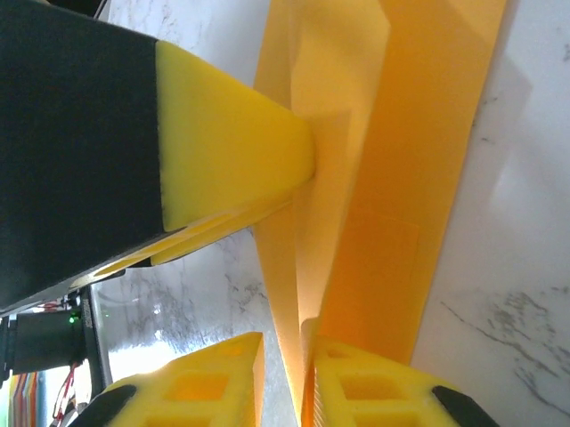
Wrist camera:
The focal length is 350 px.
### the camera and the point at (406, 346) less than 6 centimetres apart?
No.

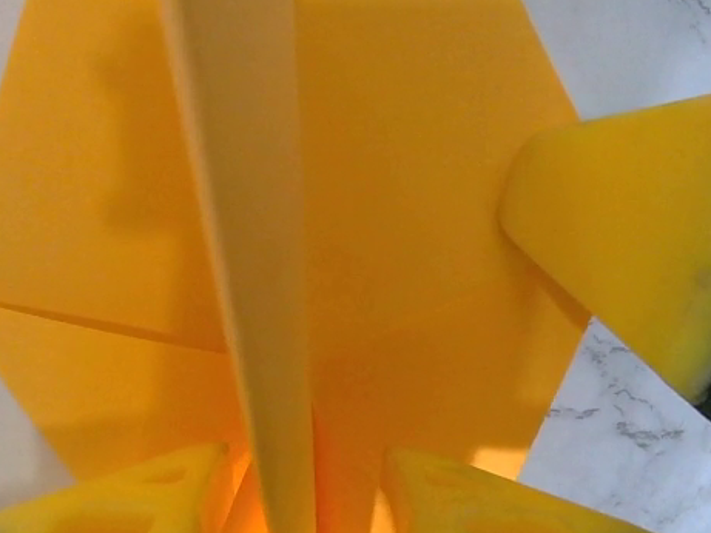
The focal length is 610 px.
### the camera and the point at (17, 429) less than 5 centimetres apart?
No.

